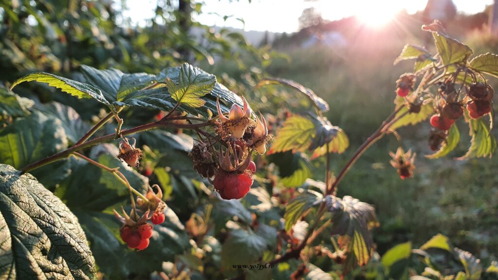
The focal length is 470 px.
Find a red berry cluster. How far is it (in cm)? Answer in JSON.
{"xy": [235, 152], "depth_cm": 20.8}
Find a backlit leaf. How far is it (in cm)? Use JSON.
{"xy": [64, 85], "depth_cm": 21.6}
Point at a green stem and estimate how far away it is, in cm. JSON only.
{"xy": [108, 138], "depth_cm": 21.5}
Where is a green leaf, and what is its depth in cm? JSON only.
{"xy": [169, 103], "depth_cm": 21.6}
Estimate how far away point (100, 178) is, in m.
0.301
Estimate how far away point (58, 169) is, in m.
0.295
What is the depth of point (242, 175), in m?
0.212
